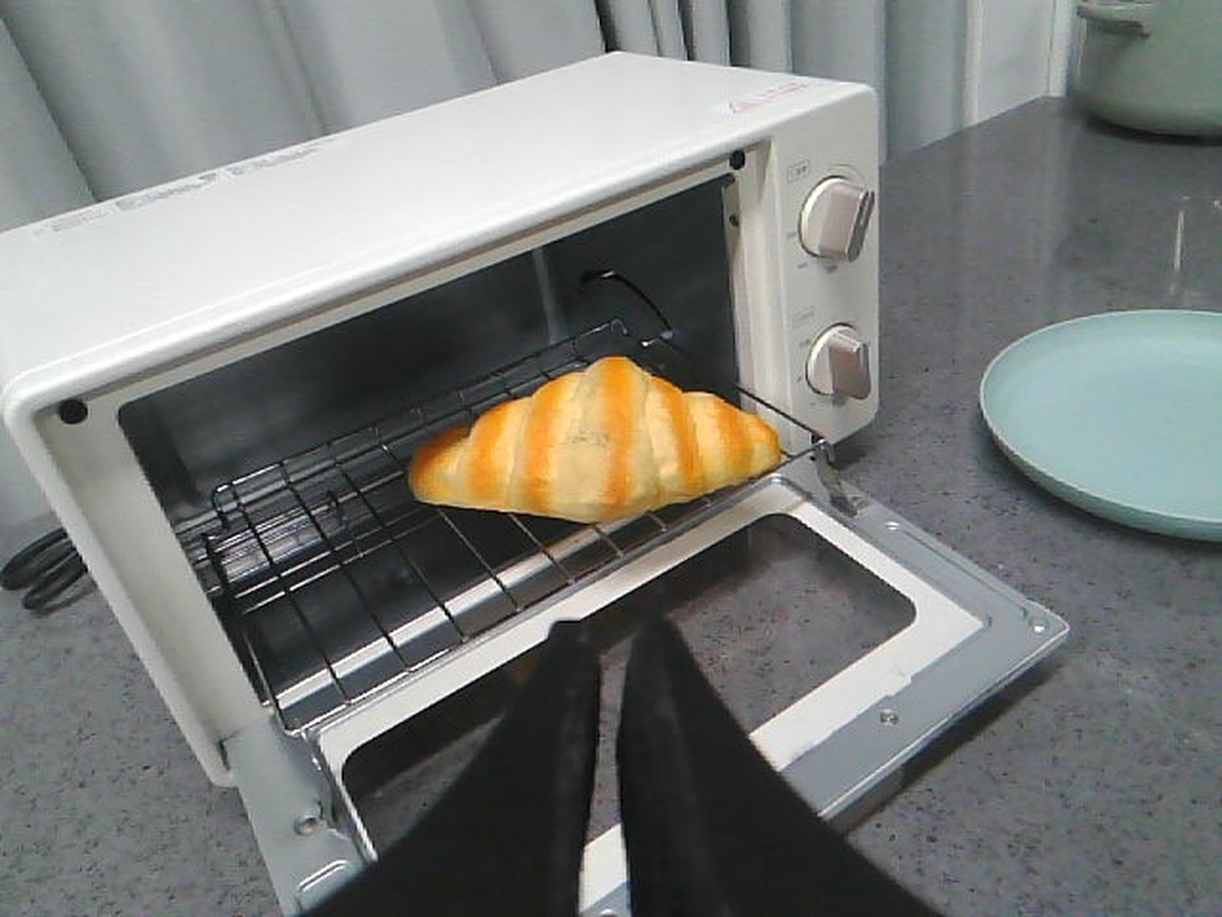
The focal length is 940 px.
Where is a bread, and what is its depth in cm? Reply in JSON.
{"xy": [594, 442], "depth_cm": 37.0}
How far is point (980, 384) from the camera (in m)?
0.57
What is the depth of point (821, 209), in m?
0.41
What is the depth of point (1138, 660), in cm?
38.3
